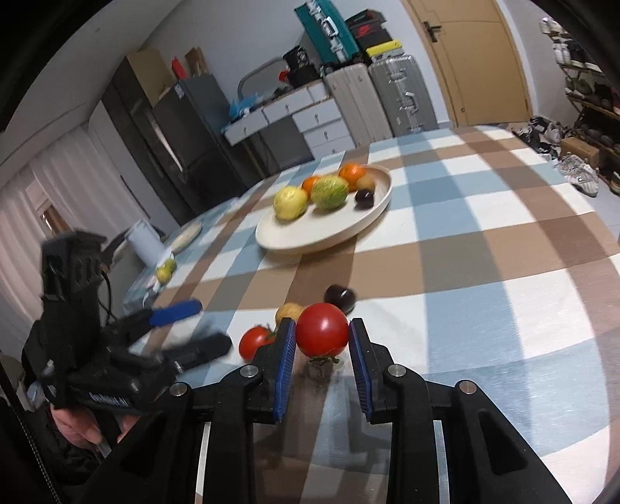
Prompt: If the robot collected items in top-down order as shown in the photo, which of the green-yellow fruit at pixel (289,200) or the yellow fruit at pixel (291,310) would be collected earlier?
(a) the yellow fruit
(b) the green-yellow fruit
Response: b

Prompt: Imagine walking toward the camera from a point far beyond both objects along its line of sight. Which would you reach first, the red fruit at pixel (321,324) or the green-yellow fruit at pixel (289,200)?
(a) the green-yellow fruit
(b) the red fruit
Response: a

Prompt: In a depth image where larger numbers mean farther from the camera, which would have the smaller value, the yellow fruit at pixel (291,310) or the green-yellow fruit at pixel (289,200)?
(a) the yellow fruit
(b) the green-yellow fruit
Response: a

